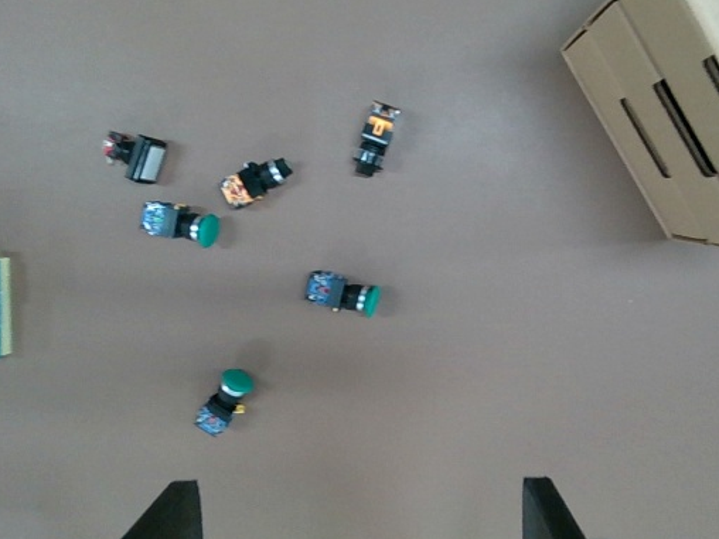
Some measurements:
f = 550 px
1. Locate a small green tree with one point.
This image doesn't seem to have a small green tree in it.
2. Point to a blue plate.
I don't see a blue plate.
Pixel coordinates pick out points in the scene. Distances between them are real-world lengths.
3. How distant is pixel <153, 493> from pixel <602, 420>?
From pixel <602, 420> to pixel <153, 493> it is 56.9 cm.
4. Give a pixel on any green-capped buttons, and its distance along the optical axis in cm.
<346, 293>, 61.9 cm
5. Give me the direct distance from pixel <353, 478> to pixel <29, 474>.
The actual distance between pixel <353, 478> and pixel <29, 474> is close to 42.0 cm.
